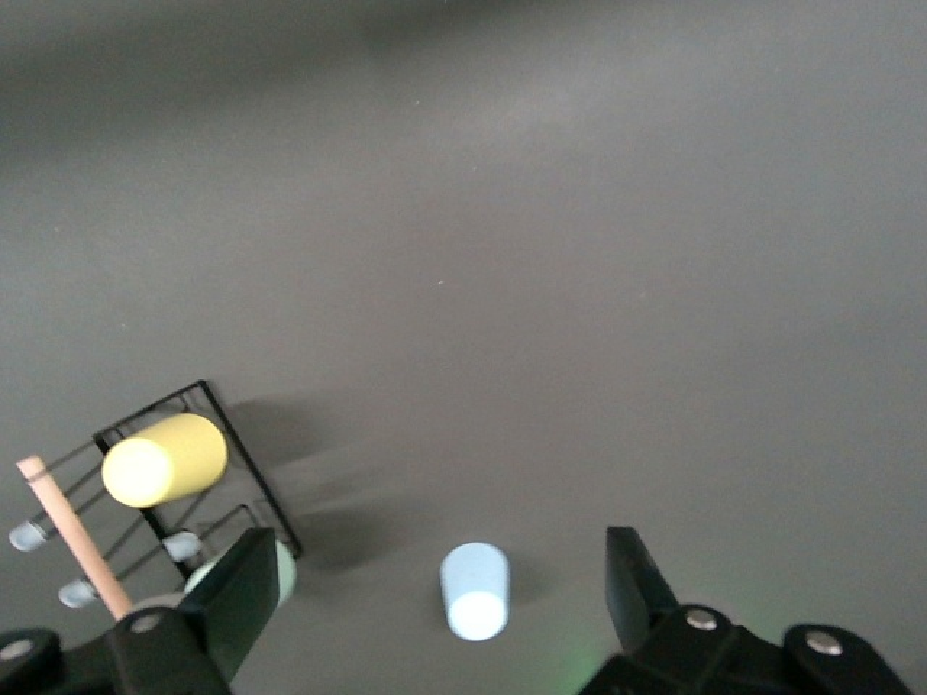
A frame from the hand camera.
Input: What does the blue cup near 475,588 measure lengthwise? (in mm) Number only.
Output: 105
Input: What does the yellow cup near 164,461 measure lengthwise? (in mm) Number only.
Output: 107
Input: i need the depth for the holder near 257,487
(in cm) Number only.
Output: 62.2
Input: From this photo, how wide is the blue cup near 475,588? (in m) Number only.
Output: 0.071
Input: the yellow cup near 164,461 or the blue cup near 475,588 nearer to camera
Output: yellow cup
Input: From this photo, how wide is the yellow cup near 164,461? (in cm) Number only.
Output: 6.9
